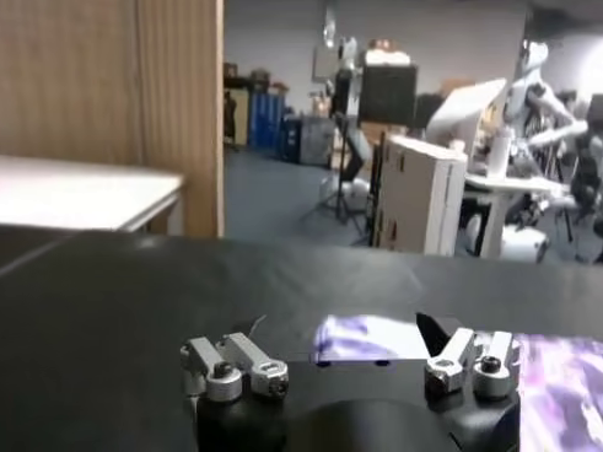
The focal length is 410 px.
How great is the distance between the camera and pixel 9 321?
41.3 cm

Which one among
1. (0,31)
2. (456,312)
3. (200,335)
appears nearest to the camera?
(200,335)

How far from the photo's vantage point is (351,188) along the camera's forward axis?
3.818 m

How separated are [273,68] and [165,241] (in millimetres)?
7107

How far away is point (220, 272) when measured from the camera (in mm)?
549

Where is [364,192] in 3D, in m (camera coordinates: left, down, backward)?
(-0.600, -0.321, -3.811)

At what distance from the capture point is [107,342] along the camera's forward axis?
388mm

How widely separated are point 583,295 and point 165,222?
105.4 centimetres

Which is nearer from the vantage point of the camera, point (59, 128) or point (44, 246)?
point (44, 246)

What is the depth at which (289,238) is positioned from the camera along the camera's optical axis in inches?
121.00

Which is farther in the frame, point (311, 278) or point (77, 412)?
point (311, 278)

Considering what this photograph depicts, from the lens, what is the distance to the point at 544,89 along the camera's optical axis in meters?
2.531

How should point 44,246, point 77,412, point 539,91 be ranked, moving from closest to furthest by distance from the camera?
point 77,412, point 44,246, point 539,91

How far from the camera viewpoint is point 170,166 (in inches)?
51.73

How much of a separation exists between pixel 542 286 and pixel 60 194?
93.9 cm

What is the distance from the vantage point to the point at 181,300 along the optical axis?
472 millimetres

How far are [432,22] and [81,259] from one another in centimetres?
749.4

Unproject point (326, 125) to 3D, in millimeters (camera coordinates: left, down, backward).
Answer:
(-389, -1553, -6254)

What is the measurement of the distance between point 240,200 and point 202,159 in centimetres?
291.2

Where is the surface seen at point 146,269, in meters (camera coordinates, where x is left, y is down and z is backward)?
(0.203, 0.057, -0.544)

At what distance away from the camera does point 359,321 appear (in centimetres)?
42.2

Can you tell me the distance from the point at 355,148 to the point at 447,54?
4.229 meters
